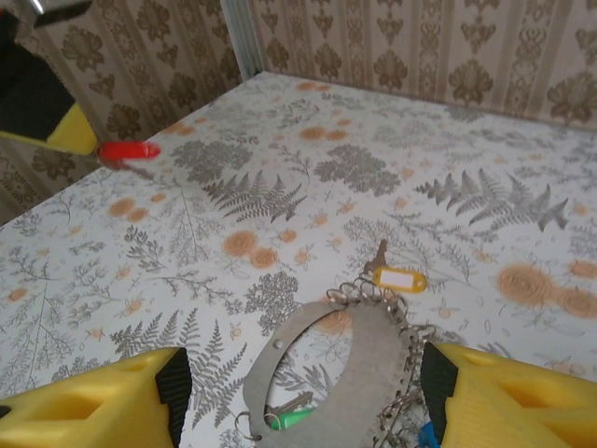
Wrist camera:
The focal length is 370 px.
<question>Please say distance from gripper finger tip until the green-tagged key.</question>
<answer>approx. 21.6 cm</answer>
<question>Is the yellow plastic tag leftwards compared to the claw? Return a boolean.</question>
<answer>false</answer>
